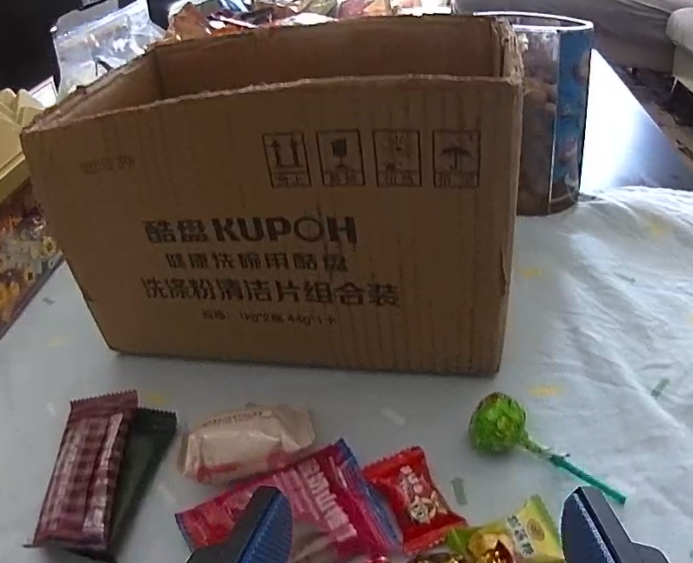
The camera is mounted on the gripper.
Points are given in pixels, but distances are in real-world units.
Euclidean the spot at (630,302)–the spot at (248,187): 22.3 cm
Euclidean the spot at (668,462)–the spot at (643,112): 49.5 cm
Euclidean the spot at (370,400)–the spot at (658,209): 25.7 cm
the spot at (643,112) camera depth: 54.6 cm
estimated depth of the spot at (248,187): 21.3 cm
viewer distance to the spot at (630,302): 28.5 cm
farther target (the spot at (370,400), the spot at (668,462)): the spot at (370,400)
